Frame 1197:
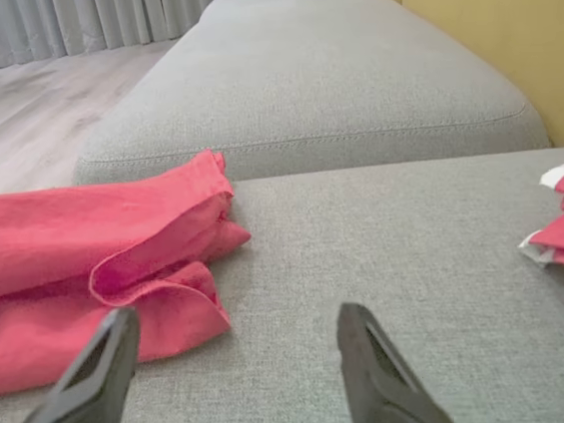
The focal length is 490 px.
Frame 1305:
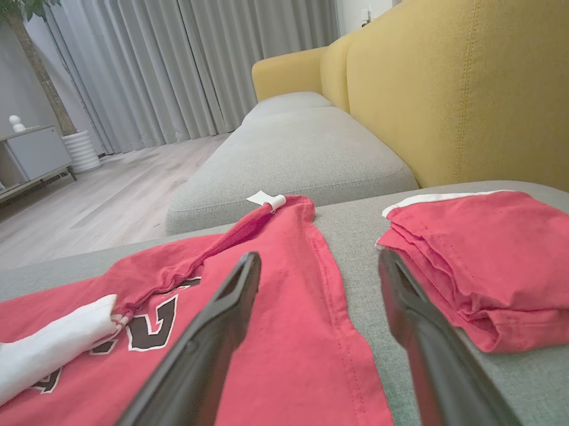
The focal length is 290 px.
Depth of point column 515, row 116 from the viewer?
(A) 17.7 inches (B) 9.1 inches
A
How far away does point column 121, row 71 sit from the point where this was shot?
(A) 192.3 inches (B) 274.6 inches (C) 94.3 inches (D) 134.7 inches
D
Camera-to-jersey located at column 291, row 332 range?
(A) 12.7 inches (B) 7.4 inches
B
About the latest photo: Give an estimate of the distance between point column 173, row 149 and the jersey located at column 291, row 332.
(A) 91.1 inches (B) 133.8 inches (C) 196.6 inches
B
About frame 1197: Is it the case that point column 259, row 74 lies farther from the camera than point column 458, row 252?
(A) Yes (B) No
A
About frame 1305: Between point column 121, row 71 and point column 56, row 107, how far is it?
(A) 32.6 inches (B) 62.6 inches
A
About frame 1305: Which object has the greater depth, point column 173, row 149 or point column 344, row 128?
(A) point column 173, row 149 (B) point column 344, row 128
A
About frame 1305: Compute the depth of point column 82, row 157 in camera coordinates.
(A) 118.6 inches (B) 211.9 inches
A
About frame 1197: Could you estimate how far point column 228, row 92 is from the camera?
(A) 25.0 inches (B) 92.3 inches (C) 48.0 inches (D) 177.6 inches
A
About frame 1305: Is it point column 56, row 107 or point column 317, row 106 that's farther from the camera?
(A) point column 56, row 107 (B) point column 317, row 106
A
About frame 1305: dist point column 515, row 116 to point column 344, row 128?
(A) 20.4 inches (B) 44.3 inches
A
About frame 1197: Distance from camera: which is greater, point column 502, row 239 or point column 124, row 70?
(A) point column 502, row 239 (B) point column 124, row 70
B
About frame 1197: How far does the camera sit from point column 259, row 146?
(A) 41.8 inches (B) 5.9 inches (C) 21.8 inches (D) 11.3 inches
C
